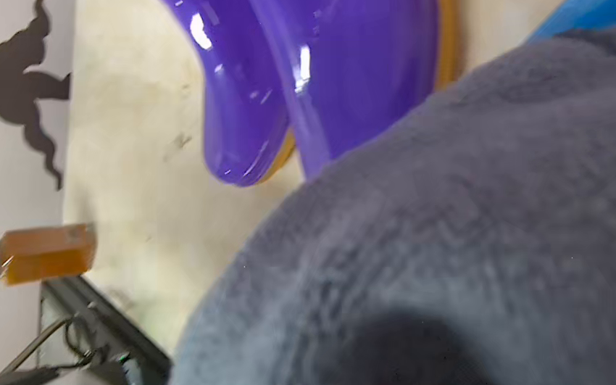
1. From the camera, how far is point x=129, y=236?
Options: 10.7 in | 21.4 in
21.4 in
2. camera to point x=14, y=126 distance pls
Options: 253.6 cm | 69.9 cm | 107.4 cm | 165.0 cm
69.9 cm
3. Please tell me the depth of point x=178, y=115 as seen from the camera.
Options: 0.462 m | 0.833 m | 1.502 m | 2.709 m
0.462 m
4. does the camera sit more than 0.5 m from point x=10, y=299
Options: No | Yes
Yes
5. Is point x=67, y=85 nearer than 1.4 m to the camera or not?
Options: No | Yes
Yes
